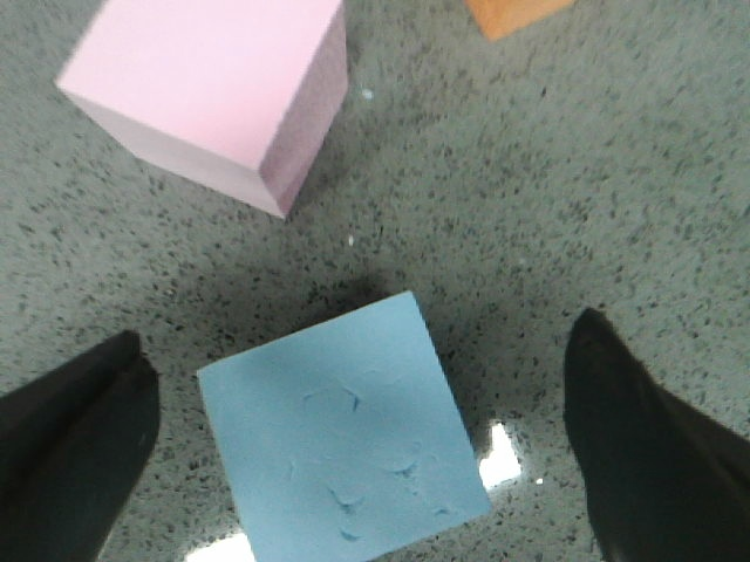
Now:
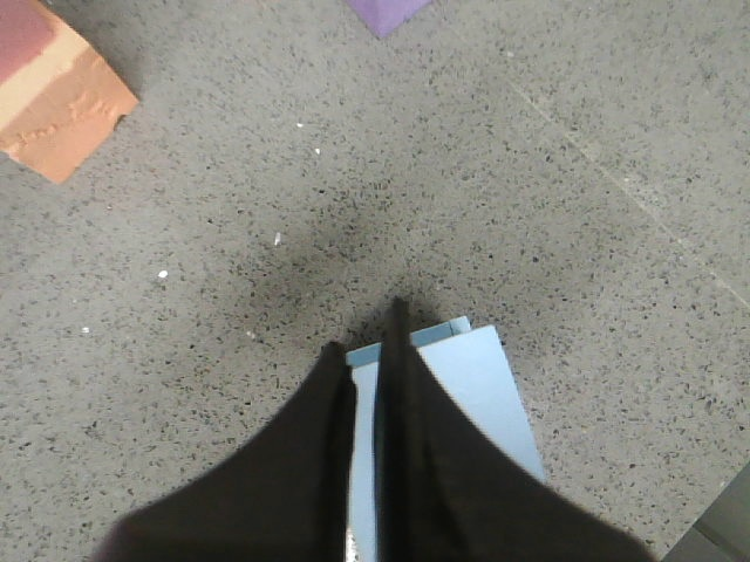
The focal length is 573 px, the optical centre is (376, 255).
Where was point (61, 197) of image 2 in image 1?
[486, 54]
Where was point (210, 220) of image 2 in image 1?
[665, 154]
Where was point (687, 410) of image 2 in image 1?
out of view
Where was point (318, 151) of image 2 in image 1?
out of view
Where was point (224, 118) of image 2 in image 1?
[716, 33]
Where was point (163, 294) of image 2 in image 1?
[580, 224]
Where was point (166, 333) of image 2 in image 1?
[572, 275]
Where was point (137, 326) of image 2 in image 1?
[537, 251]
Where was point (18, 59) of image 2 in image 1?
out of view
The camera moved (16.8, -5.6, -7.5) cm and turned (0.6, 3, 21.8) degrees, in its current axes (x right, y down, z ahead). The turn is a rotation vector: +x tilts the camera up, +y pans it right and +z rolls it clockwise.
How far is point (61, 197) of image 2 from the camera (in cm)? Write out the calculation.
Match in image 1: (486, 54)
Lens distortion: small
Without the rotation = (486, 54) rotated by (-0.6, -3, -21.8) degrees = (375, 41)
Disparity in x = 375 - 61 = 314 px
Pixels from centre = 375 - 376 = -1 px
Depth = (focal length · move right - pixels from centre · move ahead) / disparity = (573 · 16.8 - (-1) · (-7.5)) / 314 = (9626.4 - 7.5) / 314 = 9618.9 / 314 = 30.6 cm
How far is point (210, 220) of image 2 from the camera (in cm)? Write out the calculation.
Match in image 1: (665, 154)
Lens distortion: small
Without the rotation = (665, 154) rotated by (-0.6, -3, -21.8) degrees = (573, 70)
Disparity in x = 573 - 210 = 363 px
Pixels from centre = 573 - 376 = 197 px
Depth = (focal length · move right - pixels from centre · move ahead) / disparity = (573 · 16.8 - 197 · (-7.5)) / 363 = (9626.4 - (-1477.5)) / 363 = 11103.9 / 363 = 30.6 cm
